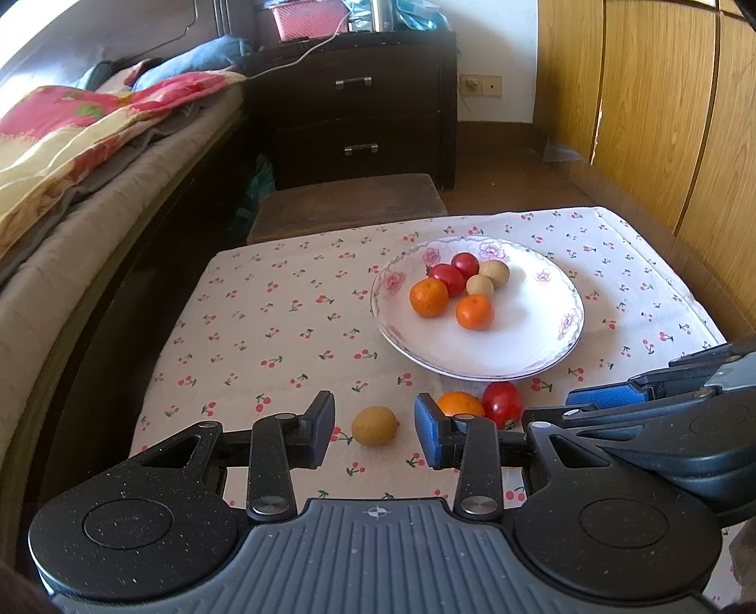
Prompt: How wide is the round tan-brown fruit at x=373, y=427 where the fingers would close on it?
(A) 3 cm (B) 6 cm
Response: A

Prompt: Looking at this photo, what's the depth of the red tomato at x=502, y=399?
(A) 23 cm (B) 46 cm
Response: A

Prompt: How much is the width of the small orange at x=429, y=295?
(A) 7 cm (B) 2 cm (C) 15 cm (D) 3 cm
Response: D

